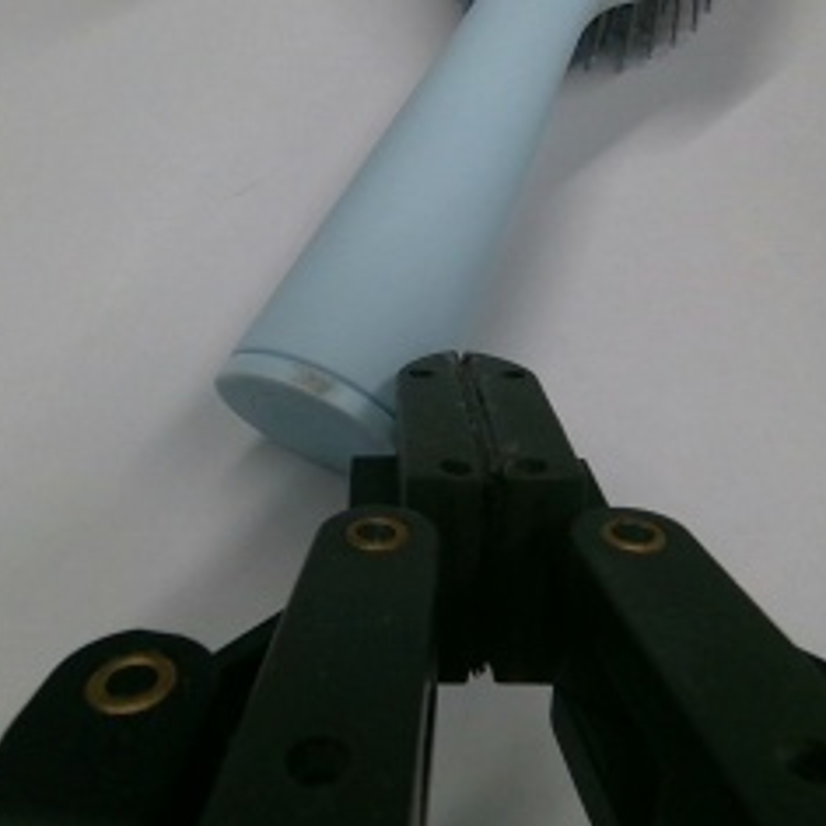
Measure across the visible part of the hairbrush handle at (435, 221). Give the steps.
Physical span ≈ 2.2 cm
Edges: (357, 173), (490, 256)
Span in the image = √((490 - 357)² + (256 - 173)²) = 157 px
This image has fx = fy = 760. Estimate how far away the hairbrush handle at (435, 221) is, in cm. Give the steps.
Depth = focal length · physical span / span in the image = 760 · 2.2 / 157 = 10.6 cm
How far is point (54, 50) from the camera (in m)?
0.16
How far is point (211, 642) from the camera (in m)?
0.11
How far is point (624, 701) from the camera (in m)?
0.06
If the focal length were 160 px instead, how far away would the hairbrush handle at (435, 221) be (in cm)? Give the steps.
Depth = focal length · physical span / span in the image = 160 · 2.2 / 157 = 2.2 cm
